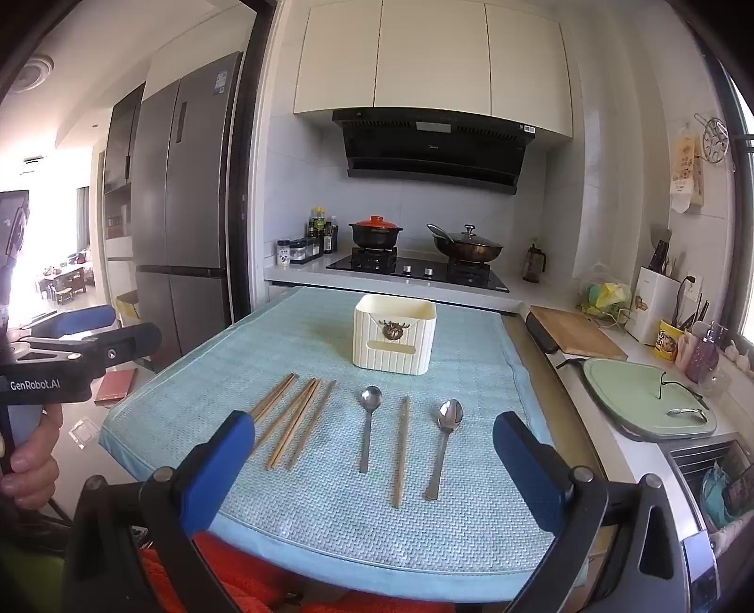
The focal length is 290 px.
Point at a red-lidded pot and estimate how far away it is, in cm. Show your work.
Location: (372, 233)
Endpoints: (353, 230), (397, 233)
Size in pixels = √((397 - 353)² + (233 - 230)²) = 44 px
Real size ≈ 20.4 cm
Depth = focal length · real size / size in pixels = 290 · 20.4 / 44 = 134.5 cm
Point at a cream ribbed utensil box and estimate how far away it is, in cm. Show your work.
Location: (394, 328)
Endpoints: (354, 328), (433, 339)
Size in pixels = √((433 - 354)² + (339 - 328)²) = 80 px
Real size ≈ 15.8 cm
Depth = focal length · real size / size in pixels = 290 · 15.8 / 80 = 57.3 cm
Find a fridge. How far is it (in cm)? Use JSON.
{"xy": [179, 167], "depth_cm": 100.4}
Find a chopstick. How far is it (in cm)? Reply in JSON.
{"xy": [312, 422], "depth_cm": 43.5}
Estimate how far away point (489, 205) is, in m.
1.364
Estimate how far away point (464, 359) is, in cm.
67.0
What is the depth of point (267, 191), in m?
1.053
